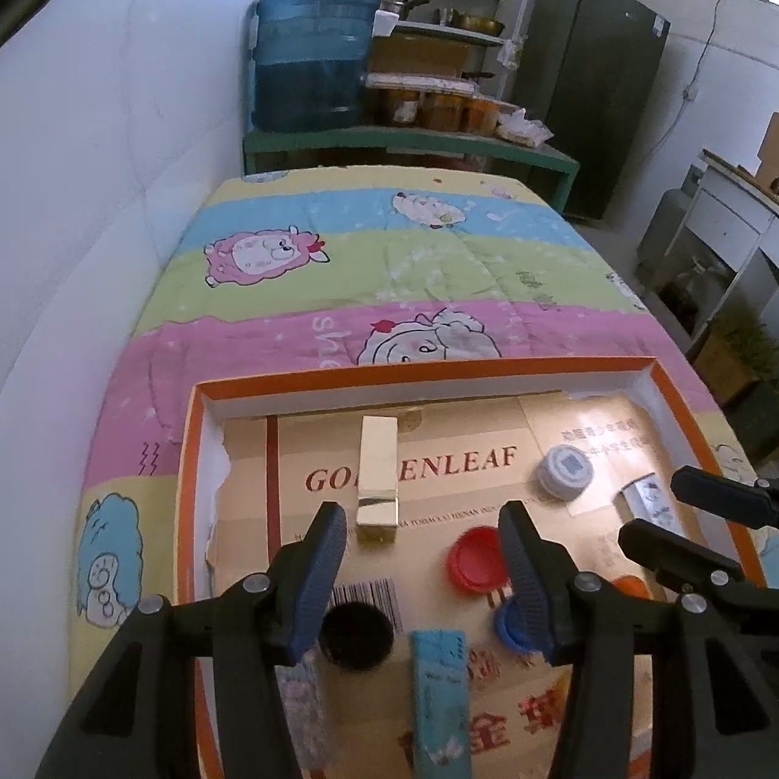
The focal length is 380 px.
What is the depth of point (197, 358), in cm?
21.5
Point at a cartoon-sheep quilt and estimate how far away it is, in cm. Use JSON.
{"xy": [369, 280], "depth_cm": 28.7}
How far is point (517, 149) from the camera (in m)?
0.708
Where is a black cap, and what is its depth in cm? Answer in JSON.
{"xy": [356, 635], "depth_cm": 12.6}
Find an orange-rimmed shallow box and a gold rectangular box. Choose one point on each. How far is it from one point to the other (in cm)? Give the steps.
Orange-rimmed shallow box: pixel (417, 373), depth ≈ 19.8 cm
Gold rectangular box: pixel (379, 475), depth ≈ 16.6 cm
Gap across the image ≈ 5.2 cm
Depth gap = 19.8 − 16.6 = 3.2 cm
Distance = √(gap across the image² + depth gap²) = √(5.2² + 3.2²) = 6.1 cm
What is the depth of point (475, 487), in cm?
18.8
